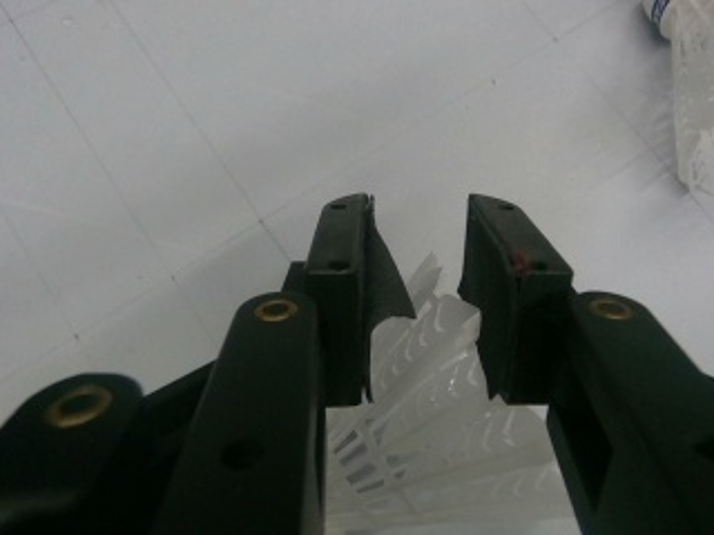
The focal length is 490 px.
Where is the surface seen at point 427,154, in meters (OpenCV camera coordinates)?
(0.023, -0.037, 0.156)

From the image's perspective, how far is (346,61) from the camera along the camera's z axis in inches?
6.46

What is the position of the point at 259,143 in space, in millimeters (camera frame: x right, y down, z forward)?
(-31, -39, 157)

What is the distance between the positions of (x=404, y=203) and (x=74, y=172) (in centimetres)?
10.2

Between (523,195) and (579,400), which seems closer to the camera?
(579,400)

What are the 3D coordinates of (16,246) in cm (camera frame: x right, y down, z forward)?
(-9.9, -0.6, 14.9)

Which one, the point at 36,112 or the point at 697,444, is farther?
the point at 36,112

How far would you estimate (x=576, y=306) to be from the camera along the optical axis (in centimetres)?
7.6

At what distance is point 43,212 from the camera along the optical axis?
15.1 centimetres

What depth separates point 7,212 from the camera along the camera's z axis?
0.496ft

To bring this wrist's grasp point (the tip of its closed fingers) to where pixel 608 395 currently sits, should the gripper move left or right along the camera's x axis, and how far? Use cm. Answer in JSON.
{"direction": "right", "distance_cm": 2.0}

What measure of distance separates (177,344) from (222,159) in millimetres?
58

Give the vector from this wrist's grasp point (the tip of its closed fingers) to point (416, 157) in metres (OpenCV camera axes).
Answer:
(0.006, -0.031, 0.049)

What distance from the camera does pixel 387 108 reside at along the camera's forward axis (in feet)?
0.525

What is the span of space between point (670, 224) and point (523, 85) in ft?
0.221

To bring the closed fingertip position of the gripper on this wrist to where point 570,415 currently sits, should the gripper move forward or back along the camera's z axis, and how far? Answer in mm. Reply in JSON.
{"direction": "back", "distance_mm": 33}

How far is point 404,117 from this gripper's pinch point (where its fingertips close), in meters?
0.069

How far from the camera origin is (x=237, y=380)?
6.4cm

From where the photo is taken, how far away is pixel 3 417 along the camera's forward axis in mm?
137

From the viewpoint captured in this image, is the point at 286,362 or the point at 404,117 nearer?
the point at 286,362

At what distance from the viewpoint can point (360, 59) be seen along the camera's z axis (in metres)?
0.164

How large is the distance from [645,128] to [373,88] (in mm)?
95

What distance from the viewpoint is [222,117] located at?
6.25 inches

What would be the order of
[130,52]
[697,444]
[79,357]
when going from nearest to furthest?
[697,444], [79,357], [130,52]

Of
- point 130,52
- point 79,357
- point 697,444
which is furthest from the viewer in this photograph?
point 130,52

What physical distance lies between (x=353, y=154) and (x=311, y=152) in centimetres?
1.3

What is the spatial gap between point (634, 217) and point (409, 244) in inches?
2.95
